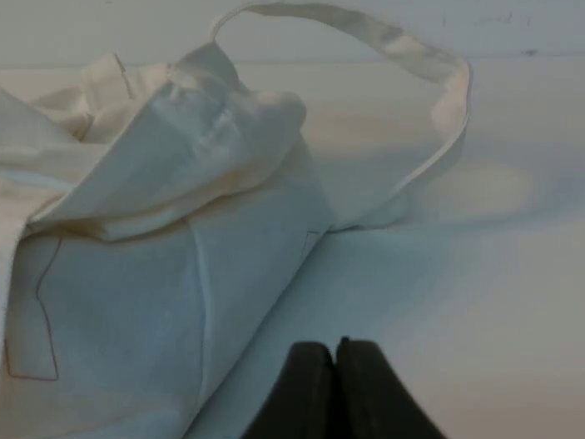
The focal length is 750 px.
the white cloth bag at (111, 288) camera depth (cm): 25.0
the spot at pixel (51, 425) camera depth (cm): 23.9
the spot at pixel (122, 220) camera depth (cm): 25.7
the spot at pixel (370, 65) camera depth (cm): 57.1
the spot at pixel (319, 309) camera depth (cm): 34.4
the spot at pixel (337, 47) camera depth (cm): 58.3
